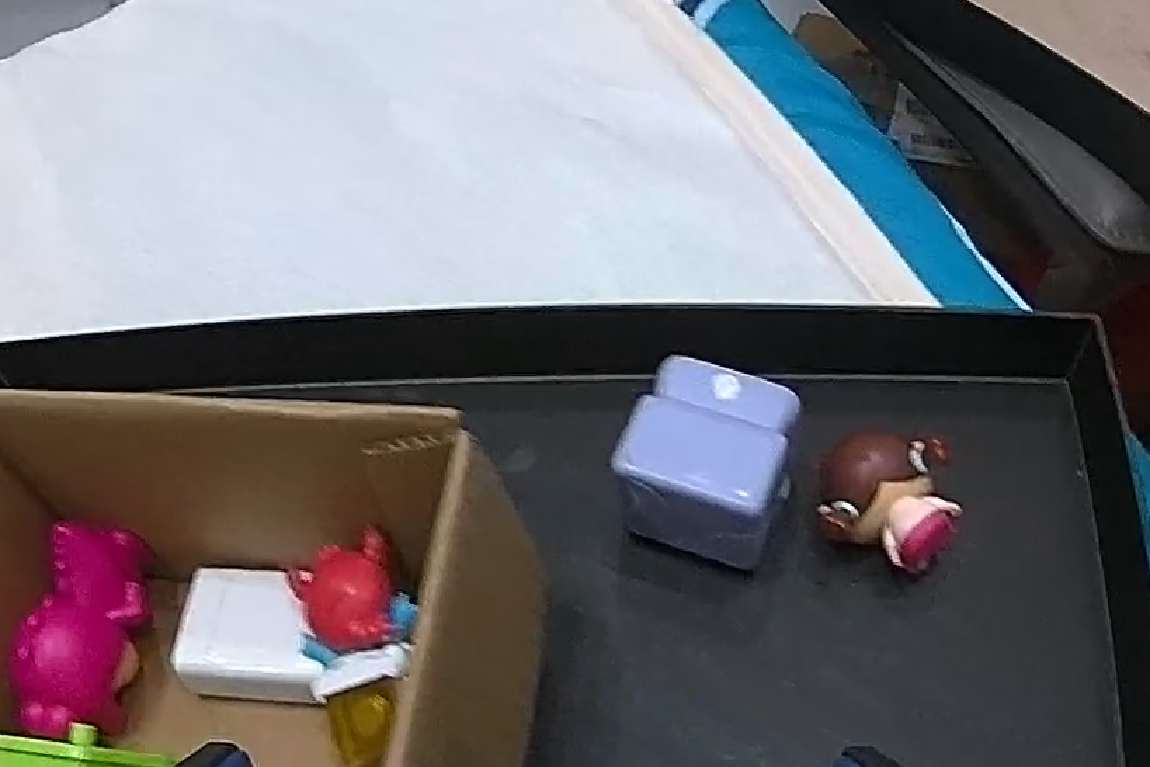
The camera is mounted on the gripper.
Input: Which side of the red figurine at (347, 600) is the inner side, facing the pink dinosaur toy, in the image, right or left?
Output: Left
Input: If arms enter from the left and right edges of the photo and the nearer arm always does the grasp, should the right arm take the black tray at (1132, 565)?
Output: Yes
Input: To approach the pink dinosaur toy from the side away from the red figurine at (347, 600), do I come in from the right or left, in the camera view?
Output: Left
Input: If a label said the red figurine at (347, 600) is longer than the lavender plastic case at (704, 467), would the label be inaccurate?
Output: Yes
